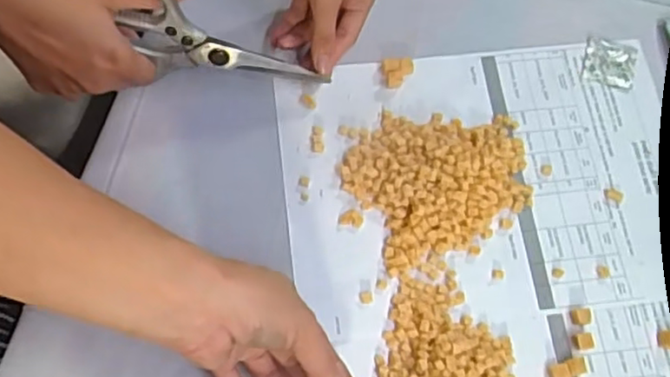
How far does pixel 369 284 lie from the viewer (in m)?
0.433

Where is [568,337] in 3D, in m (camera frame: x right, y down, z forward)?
(0.157, 0.101, 0.426)

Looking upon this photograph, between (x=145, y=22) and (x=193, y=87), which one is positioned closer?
(x=145, y=22)

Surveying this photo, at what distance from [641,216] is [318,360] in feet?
0.871

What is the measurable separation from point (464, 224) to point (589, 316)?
0.335 feet

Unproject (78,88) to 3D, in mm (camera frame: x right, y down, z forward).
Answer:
(-163, -64, 401)

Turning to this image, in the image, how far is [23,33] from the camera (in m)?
0.371

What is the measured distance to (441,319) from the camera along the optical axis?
1.372 ft

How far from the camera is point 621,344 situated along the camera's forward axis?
1.393 feet

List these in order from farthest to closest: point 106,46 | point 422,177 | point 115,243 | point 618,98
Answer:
point 618,98, point 422,177, point 106,46, point 115,243

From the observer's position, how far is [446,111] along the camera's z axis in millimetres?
483

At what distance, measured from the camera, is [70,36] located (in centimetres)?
38.1

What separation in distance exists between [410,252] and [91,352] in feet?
0.726

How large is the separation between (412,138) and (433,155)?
2.1 cm

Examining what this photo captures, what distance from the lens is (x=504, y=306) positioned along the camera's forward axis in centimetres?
43.2

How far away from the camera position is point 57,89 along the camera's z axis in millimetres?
404

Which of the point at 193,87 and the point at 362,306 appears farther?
the point at 193,87

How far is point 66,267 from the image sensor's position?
283mm

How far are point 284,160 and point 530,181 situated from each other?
183 millimetres

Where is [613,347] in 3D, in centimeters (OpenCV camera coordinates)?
(18.7, 10.7, 42.4)

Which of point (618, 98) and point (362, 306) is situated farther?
point (618, 98)

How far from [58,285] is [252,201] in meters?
0.182

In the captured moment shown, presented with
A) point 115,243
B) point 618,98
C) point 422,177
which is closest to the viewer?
point 115,243
